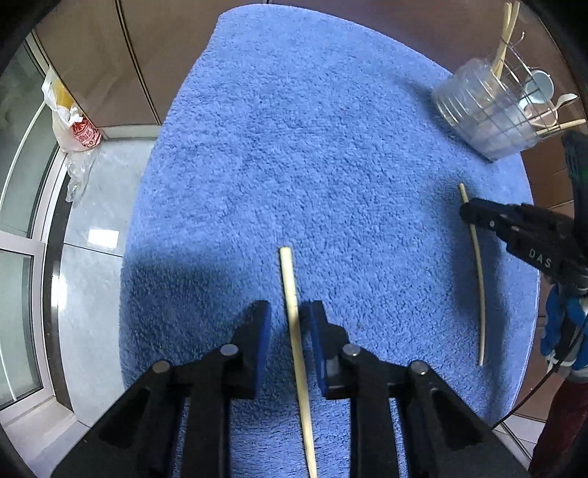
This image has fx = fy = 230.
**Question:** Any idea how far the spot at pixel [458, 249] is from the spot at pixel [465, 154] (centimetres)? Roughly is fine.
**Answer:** around 12 centimetres

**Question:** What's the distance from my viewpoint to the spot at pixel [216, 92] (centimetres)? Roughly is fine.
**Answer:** around 13 centimetres

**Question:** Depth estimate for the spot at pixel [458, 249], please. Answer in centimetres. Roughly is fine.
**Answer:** around 16 centimetres

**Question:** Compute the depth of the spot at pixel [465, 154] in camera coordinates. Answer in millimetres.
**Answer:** around 181 millimetres

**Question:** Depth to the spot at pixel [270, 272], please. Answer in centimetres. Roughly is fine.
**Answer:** around 12 centimetres

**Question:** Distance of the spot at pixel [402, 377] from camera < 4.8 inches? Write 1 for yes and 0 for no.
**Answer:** 1

